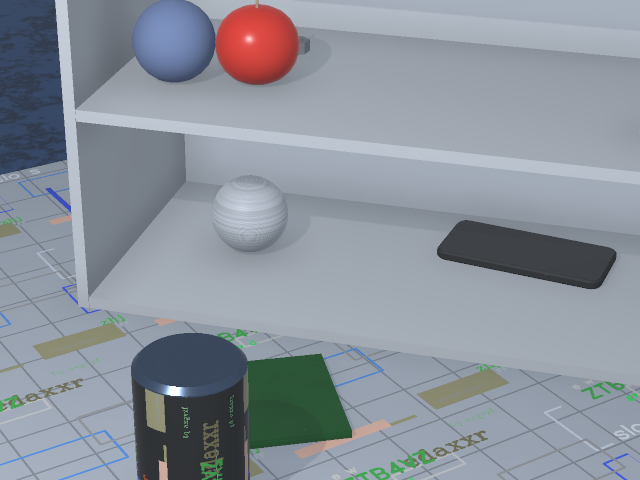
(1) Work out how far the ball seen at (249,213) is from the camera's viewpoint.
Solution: 1242 millimeters.
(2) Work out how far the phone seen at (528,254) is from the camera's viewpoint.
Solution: 1266 millimeters.
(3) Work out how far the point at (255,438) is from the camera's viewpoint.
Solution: 1035 millimeters.
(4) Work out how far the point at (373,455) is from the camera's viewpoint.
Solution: 1029 millimeters.
